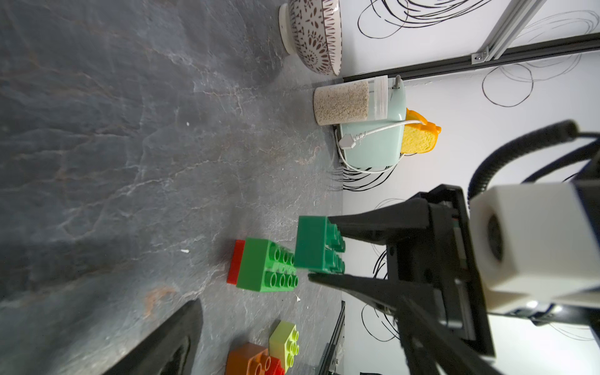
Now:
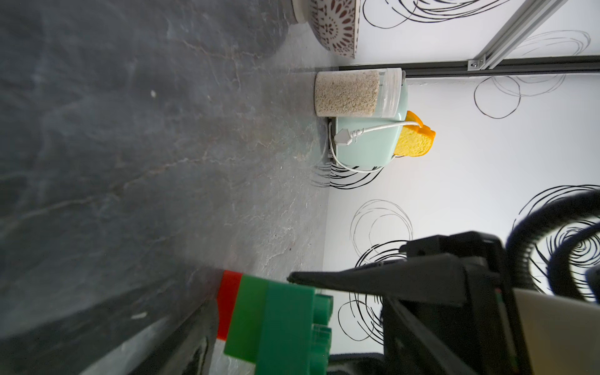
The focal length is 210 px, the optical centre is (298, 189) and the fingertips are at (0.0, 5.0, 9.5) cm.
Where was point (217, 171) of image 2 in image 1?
[228, 169]
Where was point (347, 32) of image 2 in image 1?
[324, 58]
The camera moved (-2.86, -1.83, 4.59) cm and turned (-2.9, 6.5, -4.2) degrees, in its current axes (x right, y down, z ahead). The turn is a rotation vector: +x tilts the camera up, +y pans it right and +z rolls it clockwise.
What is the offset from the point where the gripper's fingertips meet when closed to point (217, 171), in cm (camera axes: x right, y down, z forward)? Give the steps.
In image 1: (228, 169)
Lens distortion: small
Corrected for the turn = (228, 169) rotated by (2.9, -6.5, 4.2) degrees = (202, 151)
Shift in y = 151 − 171 = -20 px
Pixels from centre = 151 − 189 = -38 px
Depth = (focal length × move down − pixels from centre × move ahead) / shift = (210 × (-1.83) − (-38) × 4.59) / (-20) = (-384.3 − (-174.42)) / (-20) = -209.88 / (-20) = 10.5 cm
Right of the camera = (x − centre x) × depth / focal length = (217 − 298) × 10.5 / 210 = -4.0 cm
Down from the camera = (y − centre y) × depth / focal length = (171 − 189) × 10.5 / 210 = -0.9 cm
Offset = (right, down, depth) − fingertips = (-4.0, -0.9, 10.5) − (0.0, 5.0, 9.5) = (-4.0, -5.9, 1.0) cm
Would the fingertips close on that exact spot? no
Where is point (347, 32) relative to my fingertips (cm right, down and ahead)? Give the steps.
In image 1: (324, 58)
Lens distortion: small
Corrected for the turn = (324, 58) rotated by (2.9, -6.5, 4.2) degrees = (311, 46)
Shift in x = 311 − 347 = -36 px
Pixels from centre = 311 − 298 = 13 px
Depth = (focal length × move right − pixels from centre × move ahead) / shift = (210 × (-2.86) − 13 × 4.59) / (-36) = (-600.6 − 59.67) / (-36) = -660.27 / (-36) = 18.3 cm
Right of the camera ≈ 4.4 cm
Down from the camera ≈ -12.9 cm
Offset = (right, down, depth) − fingertips = (4.4, -12.9, 18.3) − (0.0, 5.0, 9.5) = (4.4, -17.9, 8.8) cm
Would the fingertips close on that exact spot? no
